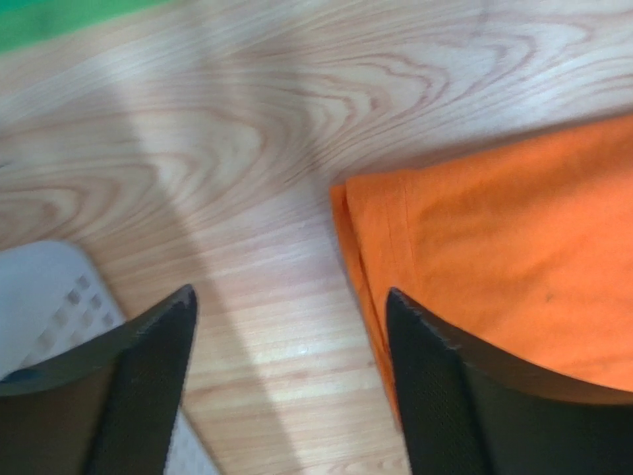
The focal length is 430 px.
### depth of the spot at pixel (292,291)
~201 millimetres

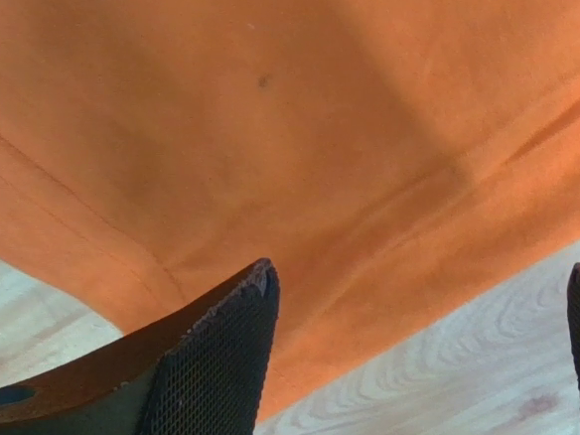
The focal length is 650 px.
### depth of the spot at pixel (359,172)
~161 millimetres

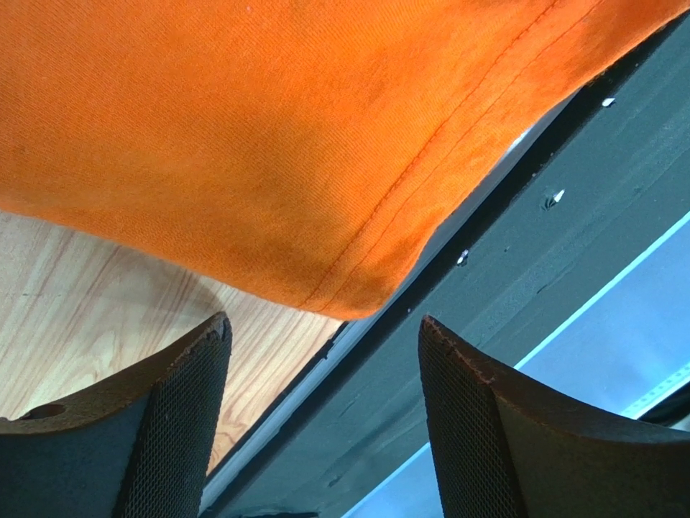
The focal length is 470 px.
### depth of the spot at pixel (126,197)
~99 millimetres

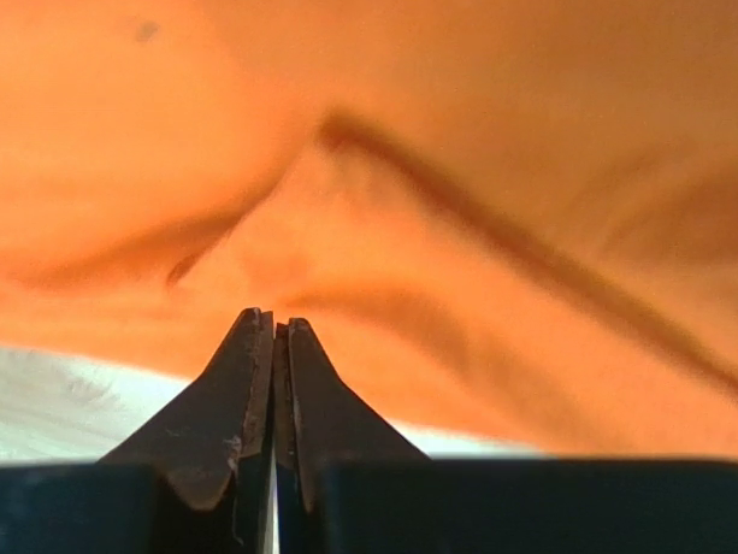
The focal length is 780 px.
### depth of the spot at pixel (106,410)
~313 millimetres

